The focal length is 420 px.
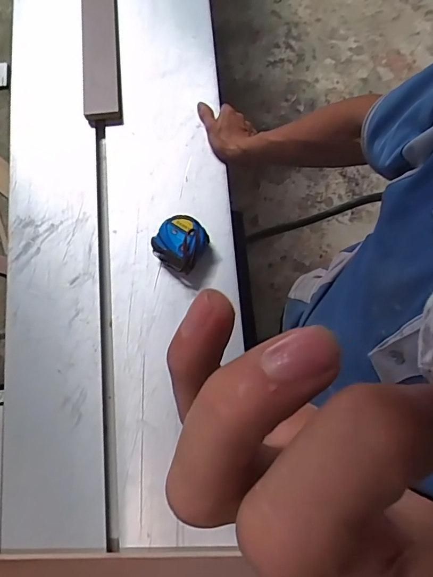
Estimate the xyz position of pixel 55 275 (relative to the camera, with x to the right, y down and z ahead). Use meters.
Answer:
(-0.263, -0.021, 0.678)

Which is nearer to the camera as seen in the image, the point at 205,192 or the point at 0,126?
the point at 205,192

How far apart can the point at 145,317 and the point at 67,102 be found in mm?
425

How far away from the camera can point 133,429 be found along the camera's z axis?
0.622 m

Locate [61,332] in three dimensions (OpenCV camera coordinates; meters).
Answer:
(-0.246, 0.070, 0.659)

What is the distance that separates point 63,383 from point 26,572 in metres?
0.254

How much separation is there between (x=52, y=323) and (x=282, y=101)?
132.5cm

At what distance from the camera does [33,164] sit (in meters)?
0.729

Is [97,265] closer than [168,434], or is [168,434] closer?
[168,434]

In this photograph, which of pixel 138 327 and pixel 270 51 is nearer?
pixel 138 327

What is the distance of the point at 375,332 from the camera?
0.360 meters

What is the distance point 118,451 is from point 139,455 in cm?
3.9

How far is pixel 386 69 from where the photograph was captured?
5.127 feet

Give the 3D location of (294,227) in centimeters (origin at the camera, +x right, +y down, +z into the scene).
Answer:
(28.7, -22.4, 152.8)

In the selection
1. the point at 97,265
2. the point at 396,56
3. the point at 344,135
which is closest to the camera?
the point at 344,135

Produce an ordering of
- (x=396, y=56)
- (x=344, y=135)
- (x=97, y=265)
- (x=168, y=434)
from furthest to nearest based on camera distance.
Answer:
(x=396, y=56) > (x=97, y=265) > (x=168, y=434) > (x=344, y=135)

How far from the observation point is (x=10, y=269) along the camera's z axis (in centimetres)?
68.6

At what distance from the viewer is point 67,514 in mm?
598

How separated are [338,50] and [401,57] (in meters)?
0.235

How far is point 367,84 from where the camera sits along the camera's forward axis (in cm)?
154.7

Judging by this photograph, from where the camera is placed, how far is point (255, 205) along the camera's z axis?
62.06 inches

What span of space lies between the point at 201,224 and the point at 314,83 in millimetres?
1222

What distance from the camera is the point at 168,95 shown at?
2.409ft
